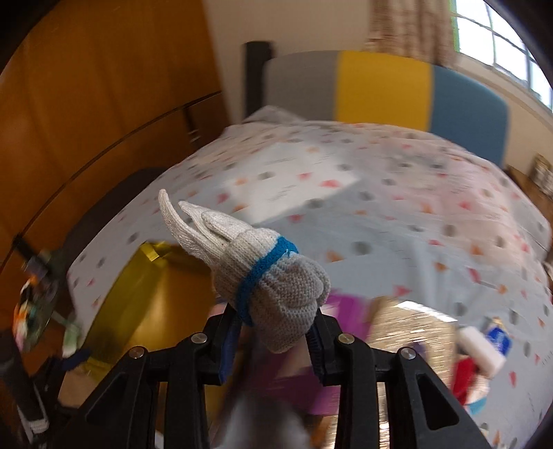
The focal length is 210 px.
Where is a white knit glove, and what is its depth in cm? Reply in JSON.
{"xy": [275, 289], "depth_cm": 8.6}
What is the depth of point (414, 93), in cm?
51.2
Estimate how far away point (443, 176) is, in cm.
42.4
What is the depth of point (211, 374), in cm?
6.4
